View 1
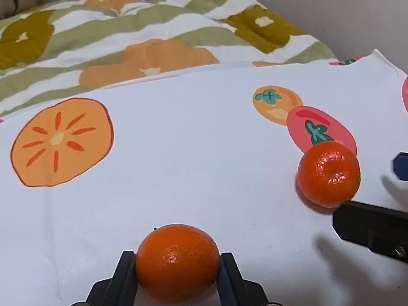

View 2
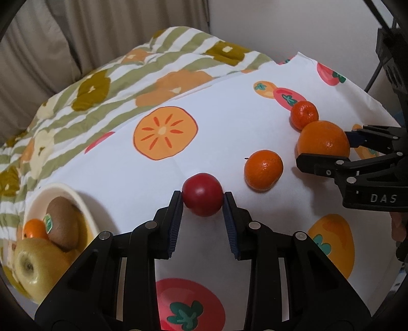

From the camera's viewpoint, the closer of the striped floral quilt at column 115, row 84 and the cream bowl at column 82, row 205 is the cream bowl.
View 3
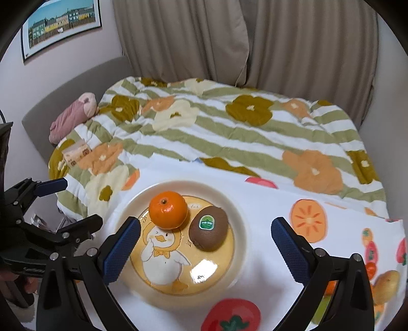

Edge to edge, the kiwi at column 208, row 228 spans 4.9 centimetres.
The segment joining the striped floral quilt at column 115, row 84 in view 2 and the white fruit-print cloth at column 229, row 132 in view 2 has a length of 61.0 centimetres.
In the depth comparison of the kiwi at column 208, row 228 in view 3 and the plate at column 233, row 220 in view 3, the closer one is the kiwi.
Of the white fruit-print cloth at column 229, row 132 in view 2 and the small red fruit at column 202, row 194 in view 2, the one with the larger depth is the white fruit-print cloth.
